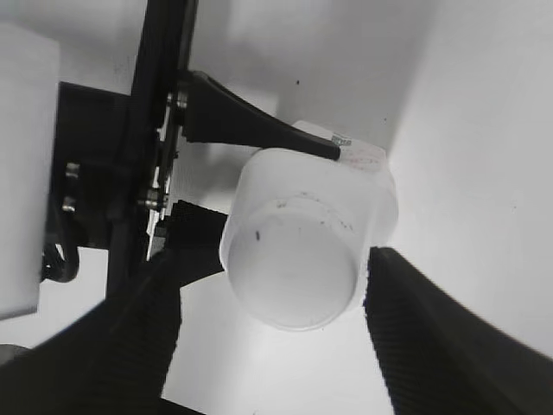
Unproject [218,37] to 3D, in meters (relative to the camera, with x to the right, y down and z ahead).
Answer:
(-0.032, -0.082, 0.228)

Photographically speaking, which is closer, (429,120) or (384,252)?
(384,252)

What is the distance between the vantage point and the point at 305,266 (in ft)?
0.409

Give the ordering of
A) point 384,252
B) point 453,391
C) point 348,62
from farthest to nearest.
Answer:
point 348,62 → point 384,252 → point 453,391

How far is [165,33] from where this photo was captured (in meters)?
0.161

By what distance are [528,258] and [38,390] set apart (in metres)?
0.249

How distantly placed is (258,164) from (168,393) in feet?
0.759

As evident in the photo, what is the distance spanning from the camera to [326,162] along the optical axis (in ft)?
0.481

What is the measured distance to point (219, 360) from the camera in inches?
11.50

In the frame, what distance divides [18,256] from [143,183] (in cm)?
6.4

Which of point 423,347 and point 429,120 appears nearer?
point 423,347

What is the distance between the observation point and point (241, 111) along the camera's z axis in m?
0.170

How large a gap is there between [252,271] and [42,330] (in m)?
0.252

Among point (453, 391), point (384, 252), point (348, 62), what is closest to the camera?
point (453, 391)

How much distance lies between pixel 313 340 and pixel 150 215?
14.5 centimetres

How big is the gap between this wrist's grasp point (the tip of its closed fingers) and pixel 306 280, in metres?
0.010

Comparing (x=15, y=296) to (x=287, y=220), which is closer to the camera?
(x=15, y=296)

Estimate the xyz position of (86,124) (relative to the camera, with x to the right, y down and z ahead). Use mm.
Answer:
(-67, -24, 149)

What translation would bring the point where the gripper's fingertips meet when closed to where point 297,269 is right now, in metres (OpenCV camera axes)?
(0.007, -0.003, 0.004)

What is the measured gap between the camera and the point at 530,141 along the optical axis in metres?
0.220

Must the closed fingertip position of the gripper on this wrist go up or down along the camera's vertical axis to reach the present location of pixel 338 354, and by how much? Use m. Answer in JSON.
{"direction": "down", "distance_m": 0.081}

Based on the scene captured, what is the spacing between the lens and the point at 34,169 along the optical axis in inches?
3.69

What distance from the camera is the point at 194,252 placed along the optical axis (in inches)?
7.22

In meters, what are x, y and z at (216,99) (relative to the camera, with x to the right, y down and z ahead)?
(-0.024, -0.036, 0.166)

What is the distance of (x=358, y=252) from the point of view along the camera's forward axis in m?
0.124

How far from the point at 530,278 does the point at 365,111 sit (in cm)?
13.4

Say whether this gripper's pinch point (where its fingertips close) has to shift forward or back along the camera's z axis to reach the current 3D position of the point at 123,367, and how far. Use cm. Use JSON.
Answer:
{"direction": "back", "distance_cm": 4.1}
